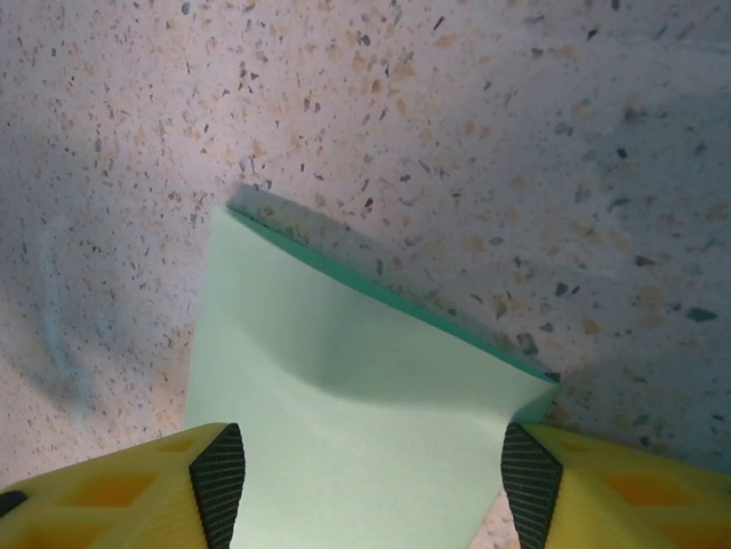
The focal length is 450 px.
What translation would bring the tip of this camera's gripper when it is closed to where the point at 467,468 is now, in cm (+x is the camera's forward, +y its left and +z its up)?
(0.6, -2.1, -0.8)

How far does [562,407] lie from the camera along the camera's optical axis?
0.283 ft

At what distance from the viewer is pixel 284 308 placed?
0.118 meters

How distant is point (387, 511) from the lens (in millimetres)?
114

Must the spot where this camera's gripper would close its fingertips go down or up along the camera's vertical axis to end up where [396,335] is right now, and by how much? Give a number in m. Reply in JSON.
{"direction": "up", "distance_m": 0.022}

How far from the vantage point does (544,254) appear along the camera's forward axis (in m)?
0.083

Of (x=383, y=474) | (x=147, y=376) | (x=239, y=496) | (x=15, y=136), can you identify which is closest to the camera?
(x=239, y=496)

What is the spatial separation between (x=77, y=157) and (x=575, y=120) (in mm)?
169

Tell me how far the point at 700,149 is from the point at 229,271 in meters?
0.111

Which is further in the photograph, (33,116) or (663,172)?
(33,116)

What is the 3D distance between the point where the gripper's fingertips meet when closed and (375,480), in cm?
2.7

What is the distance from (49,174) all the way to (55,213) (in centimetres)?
1.5

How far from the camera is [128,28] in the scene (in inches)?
5.28

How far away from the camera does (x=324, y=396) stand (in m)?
0.116

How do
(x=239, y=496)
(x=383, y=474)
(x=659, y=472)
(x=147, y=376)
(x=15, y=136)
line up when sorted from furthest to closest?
(x=15, y=136) > (x=147, y=376) > (x=383, y=474) > (x=239, y=496) > (x=659, y=472)

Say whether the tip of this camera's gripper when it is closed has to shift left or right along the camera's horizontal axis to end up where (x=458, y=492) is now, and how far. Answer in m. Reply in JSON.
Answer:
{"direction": "right", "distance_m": 0.020}

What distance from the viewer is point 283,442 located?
12.9 cm

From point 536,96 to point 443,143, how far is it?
19 millimetres

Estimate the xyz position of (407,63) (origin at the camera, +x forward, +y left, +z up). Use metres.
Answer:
(0.089, -0.008, 0.043)

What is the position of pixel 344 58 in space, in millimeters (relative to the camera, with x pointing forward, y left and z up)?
(97, 5, 48)

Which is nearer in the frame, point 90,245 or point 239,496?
point 239,496

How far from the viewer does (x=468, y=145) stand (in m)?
0.086

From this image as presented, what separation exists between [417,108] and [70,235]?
15.8 cm

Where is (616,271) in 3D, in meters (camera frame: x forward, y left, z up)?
(0.077, -0.043, 0.001)

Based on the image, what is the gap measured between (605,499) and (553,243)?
0.138 ft

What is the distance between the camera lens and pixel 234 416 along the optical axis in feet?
0.460

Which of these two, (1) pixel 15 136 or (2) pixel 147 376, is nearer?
(2) pixel 147 376
